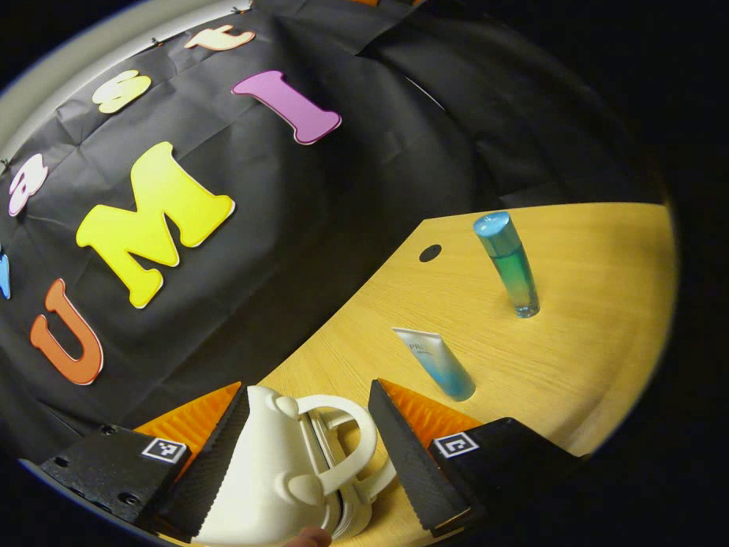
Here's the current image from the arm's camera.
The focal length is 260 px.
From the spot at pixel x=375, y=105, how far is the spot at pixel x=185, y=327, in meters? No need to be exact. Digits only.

0.80

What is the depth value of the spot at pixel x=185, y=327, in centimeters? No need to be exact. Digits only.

42

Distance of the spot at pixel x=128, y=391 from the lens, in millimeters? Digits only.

343

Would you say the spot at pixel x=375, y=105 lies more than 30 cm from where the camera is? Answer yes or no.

yes

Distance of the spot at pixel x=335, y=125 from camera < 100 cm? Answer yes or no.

yes

